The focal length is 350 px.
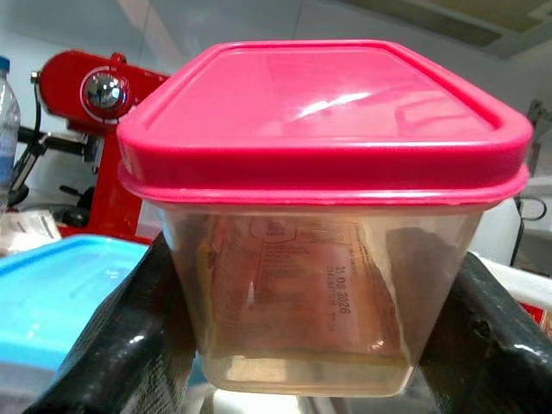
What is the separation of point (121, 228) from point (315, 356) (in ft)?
1.49

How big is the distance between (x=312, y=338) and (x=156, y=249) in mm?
39

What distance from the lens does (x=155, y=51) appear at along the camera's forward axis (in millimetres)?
664

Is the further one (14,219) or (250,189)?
(14,219)

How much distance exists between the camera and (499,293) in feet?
0.20

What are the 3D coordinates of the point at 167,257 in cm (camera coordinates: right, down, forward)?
(-2.1, 1.1, 6.8)

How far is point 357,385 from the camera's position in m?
0.08

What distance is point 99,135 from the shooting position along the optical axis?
49.0cm

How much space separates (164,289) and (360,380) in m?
0.05

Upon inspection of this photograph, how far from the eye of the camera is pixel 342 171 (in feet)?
0.17

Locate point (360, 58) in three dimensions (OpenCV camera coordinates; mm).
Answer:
(22, -38, 91)

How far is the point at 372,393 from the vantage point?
0.08m

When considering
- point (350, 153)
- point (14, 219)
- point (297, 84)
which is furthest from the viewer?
point (14, 219)

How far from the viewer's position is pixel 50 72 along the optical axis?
46.4cm

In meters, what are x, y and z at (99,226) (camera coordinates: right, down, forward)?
(-0.240, 0.033, 0.469)

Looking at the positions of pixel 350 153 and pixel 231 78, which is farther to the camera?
pixel 231 78

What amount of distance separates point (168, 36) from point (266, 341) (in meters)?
0.71

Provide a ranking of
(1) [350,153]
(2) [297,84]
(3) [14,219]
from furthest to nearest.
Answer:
(3) [14,219] → (2) [297,84] → (1) [350,153]

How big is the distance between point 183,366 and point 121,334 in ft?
0.06

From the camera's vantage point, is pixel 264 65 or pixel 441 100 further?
pixel 264 65

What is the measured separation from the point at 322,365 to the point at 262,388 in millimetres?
17

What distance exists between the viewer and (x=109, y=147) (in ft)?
1.56

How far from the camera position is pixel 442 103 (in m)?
0.06
